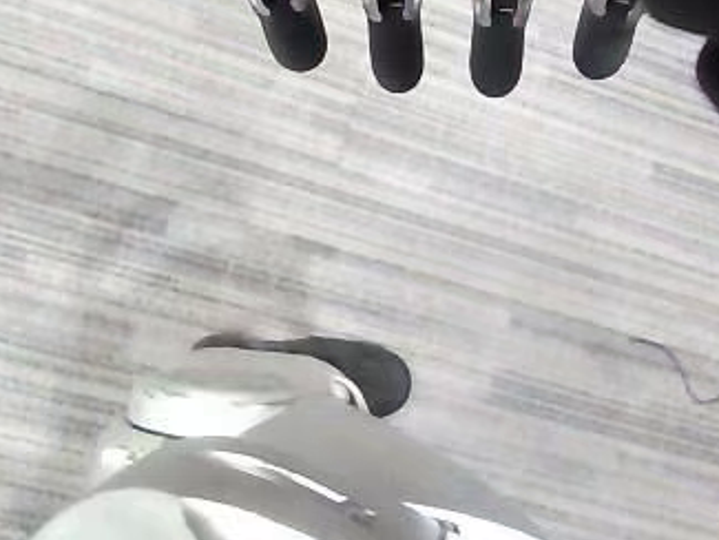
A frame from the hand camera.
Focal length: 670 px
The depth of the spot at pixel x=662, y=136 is 25.4in.
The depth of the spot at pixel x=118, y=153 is 24.1in.
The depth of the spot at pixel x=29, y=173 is 23.9in.
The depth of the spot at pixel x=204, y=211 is 24.1in.
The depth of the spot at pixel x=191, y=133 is 24.4in.
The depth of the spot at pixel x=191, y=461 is 7.2in.
